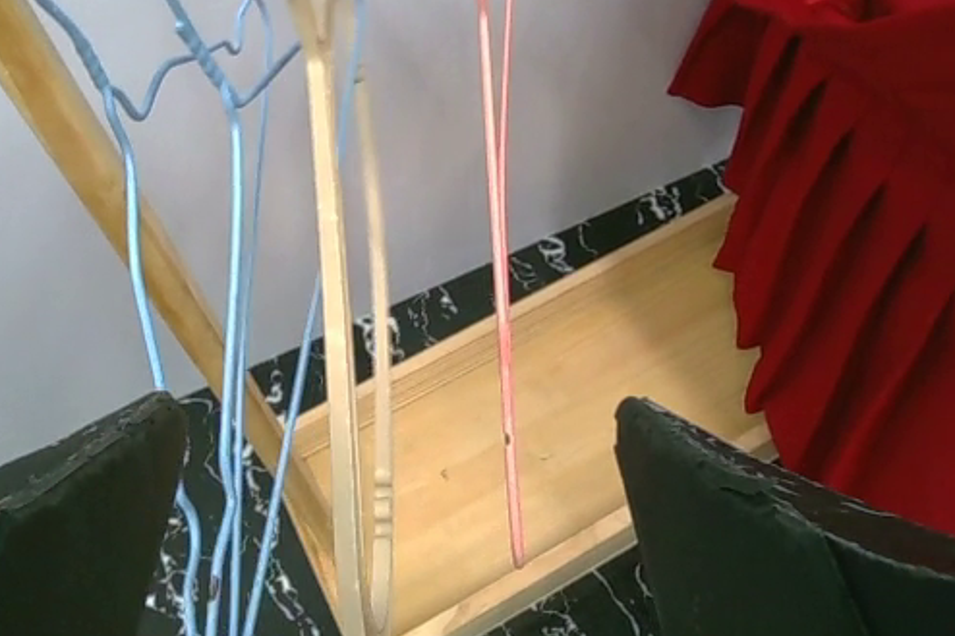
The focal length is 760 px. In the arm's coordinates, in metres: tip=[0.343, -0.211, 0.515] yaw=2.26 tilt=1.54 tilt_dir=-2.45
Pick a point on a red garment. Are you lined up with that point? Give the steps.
Red garment: at (868, 53)
Going straight down, the gripper lands: below the image
Error right in the image: about 0.211 m
Error up in the image: about 0.254 m
Image right, in the arm's axes = (cos(yaw), sin(yaw)) = (cos(2.26), sin(2.26)) = (-0.636, 0.772)
Image up, in the arm's axes = (-sin(yaw), cos(yaw)) = (-0.772, -0.636)
Move = error right * image right + error up * image up = 0.211 * (-0.636, 0.772) + 0.254 * (-0.772, -0.636) = (-0.330, 0.001) m
New position = tip + move = (0.343, -0.211) + (-0.330, 0.001) = (0.013, -0.210) m
Distance to move = sqrt((-0.330)^2 + 0.001^2) = 0.330 m
Lined up (within 0.02 m)? 0.330 >= 0.02, so no
